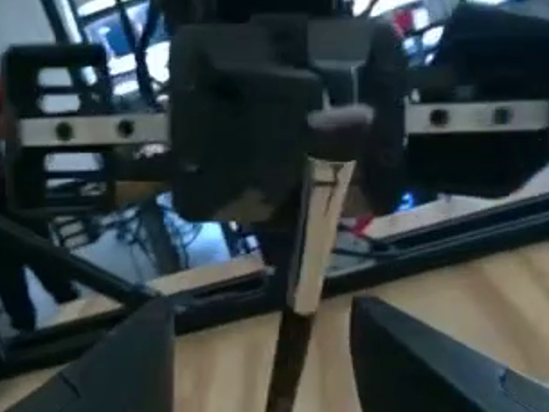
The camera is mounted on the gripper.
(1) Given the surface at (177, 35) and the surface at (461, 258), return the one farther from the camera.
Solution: surface at (461, 258)
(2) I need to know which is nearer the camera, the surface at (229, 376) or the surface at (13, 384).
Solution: surface at (229, 376)
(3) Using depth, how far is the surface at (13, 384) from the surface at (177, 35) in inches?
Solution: 22.7
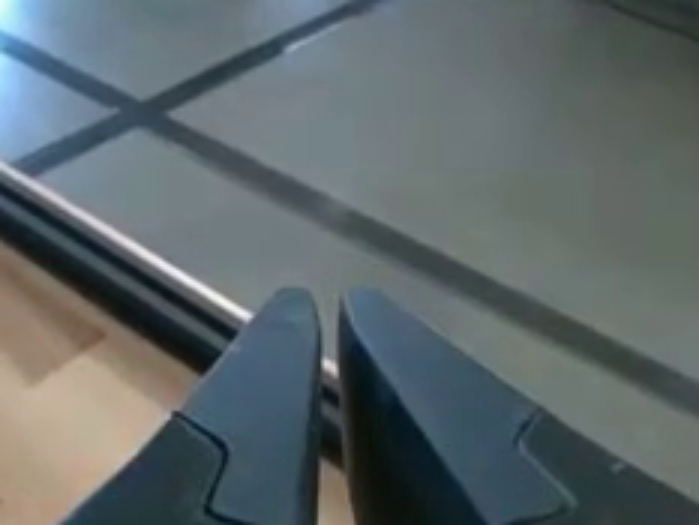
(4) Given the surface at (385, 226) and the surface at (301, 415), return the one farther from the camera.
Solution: surface at (385, 226)
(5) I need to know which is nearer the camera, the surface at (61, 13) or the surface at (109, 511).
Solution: surface at (109, 511)
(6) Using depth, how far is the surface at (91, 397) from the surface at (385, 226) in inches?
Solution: 60.8
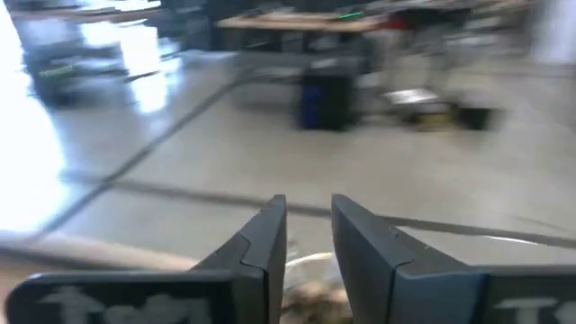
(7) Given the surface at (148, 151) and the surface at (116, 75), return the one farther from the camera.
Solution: surface at (116, 75)
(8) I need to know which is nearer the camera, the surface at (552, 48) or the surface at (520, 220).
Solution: surface at (520, 220)
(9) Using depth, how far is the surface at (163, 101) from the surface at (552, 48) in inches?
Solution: 205.3
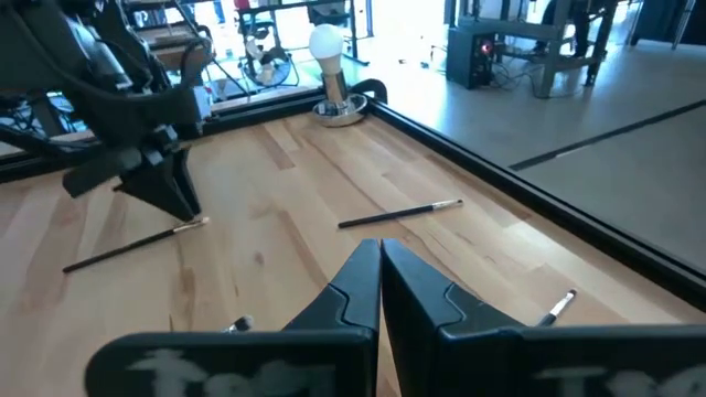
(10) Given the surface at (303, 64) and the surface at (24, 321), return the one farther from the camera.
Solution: surface at (303, 64)
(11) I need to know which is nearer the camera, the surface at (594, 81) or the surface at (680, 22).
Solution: surface at (594, 81)
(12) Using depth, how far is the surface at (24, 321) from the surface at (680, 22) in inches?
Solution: 206.6
